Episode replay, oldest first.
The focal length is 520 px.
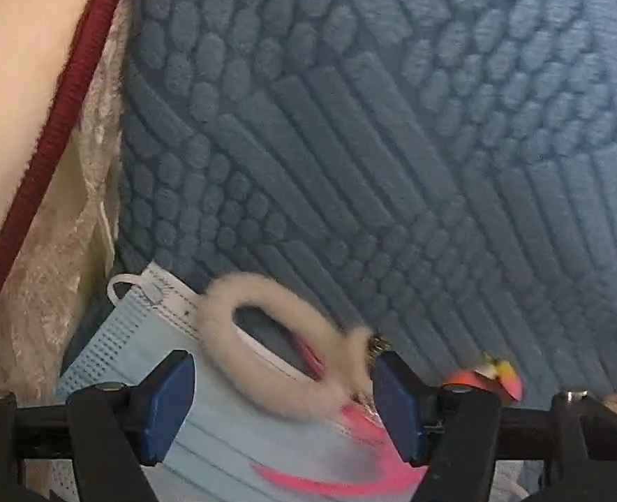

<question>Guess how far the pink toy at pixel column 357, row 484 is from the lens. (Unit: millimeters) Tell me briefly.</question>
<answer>Maybe 185 millimetres.</answer>
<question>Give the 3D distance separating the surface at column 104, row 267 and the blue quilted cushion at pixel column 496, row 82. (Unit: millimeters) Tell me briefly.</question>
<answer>147 millimetres or so.</answer>
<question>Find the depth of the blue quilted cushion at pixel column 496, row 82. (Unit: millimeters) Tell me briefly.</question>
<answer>Estimated at 142 millimetres.</answer>
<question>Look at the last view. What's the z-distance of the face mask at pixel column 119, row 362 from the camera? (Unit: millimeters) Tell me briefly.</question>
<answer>179 millimetres from the camera.</answer>
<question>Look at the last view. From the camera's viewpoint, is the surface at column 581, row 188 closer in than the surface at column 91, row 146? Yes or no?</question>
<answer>No.</answer>
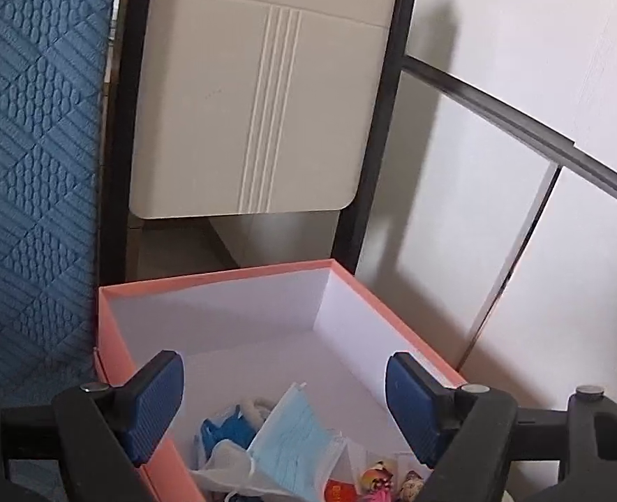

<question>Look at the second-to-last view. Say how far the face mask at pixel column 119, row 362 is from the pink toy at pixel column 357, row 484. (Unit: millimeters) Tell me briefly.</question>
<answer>~100 millimetres</answer>
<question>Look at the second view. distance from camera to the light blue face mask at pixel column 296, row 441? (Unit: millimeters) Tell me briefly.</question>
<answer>Roughly 481 millimetres from the viewpoint.</answer>
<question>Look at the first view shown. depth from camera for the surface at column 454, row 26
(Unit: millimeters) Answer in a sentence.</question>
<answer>I'd say 129 millimetres.</answer>
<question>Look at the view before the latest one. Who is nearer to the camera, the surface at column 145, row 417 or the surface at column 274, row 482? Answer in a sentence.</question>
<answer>The surface at column 145, row 417 is the nearer one.</answer>
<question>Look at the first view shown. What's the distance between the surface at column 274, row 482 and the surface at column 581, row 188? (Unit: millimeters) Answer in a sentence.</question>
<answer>The distance is about 152 millimetres.</answer>
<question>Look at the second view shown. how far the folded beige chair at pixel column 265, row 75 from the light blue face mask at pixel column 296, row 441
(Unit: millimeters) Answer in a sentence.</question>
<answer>It comes to 373 millimetres.</answer>
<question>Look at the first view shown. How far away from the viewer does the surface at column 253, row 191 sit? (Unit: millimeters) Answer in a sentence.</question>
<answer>The camera is 173 millimetres from the surface at column 253, row 191.</answer>
